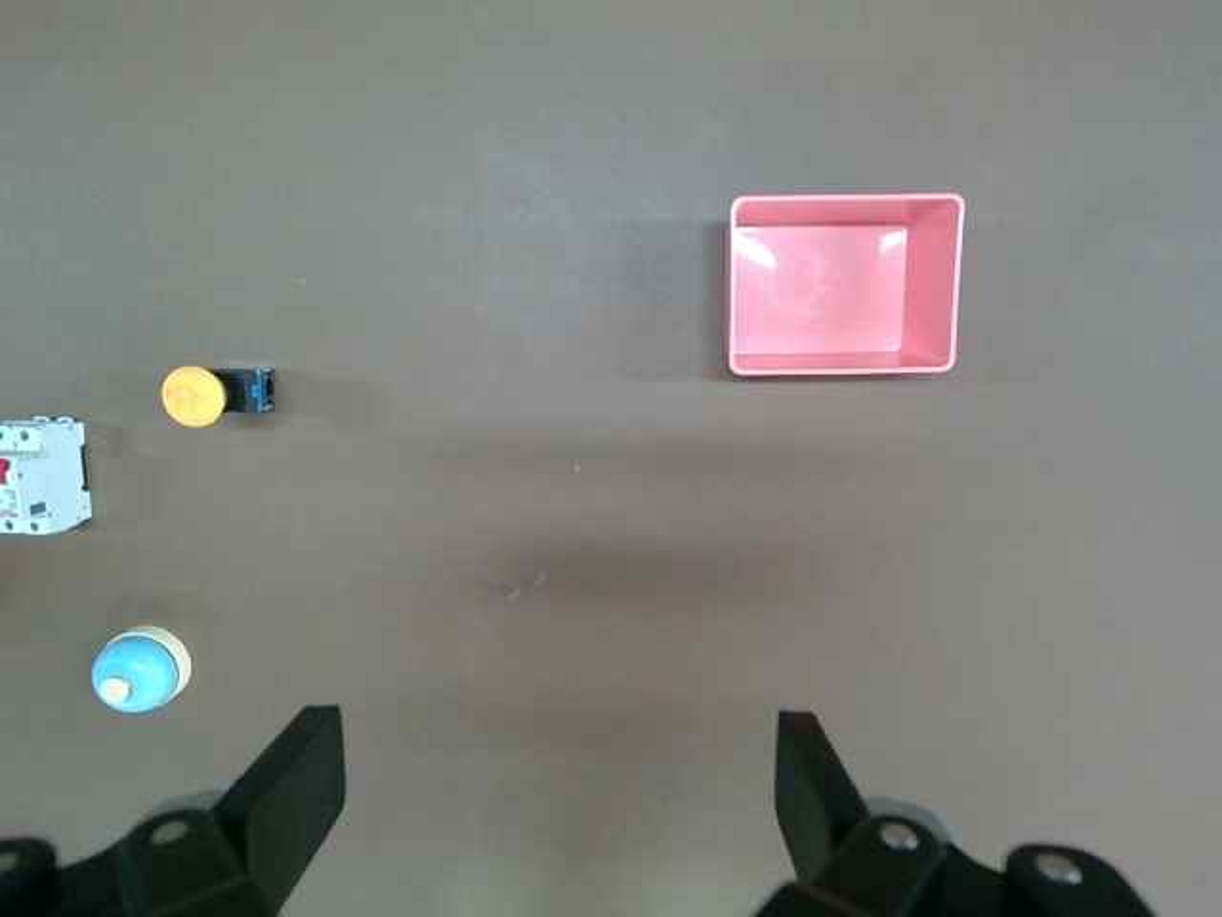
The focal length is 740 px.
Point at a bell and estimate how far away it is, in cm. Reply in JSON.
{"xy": [138, 669], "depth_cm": 54.6}
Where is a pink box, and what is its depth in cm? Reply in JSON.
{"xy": [844, 287], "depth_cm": 52.8}
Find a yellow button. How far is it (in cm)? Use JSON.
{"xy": [193, 396], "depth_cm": 46.7}
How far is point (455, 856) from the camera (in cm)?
61.4
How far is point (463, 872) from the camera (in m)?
0.616
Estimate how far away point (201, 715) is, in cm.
59.1
